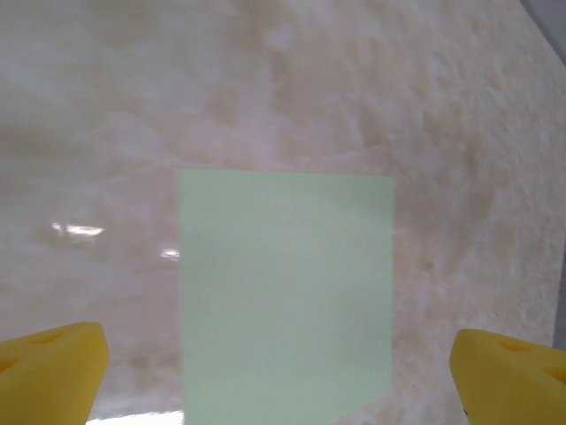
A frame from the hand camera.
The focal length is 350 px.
How long would a straight line from the surface at (318, 81) to the surface at (187, 224) be? A rough figure will do. Write numbers in words.
fourteen centimetres
what is distance of the surface at (57, 98) to the camera
A rough figure will do. Write numbers in words.
sixteen centimetres
Where along the depth axis is the surface at (318, 81), counting from the camera? A rough figure will do. Write numbers in words.
twenty-four centimetres
